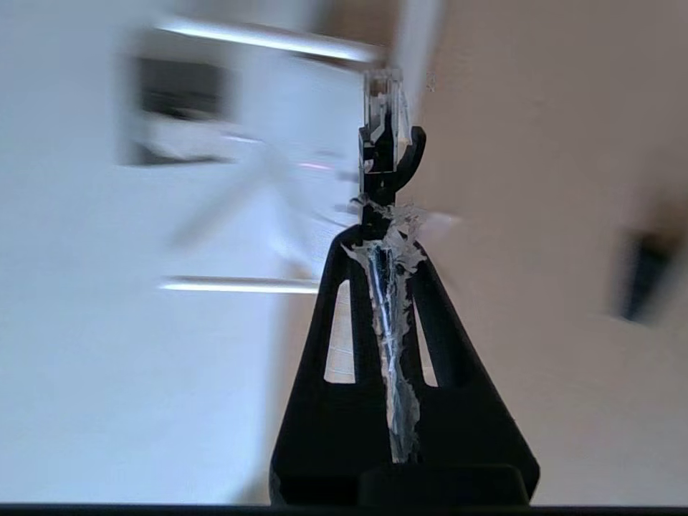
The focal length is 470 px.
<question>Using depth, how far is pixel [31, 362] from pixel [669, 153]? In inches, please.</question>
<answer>about 21.1 inches</answer>
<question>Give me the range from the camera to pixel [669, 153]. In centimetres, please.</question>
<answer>about 27.9 centimetres</answer>
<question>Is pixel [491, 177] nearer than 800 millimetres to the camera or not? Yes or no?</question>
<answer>yes</answer>
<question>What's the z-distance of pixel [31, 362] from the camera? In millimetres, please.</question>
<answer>about 432 millimetres</answer>
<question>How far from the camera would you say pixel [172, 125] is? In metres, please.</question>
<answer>about 0.407 metres</answer>
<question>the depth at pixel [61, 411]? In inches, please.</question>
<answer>about 18.6 inches</answer>
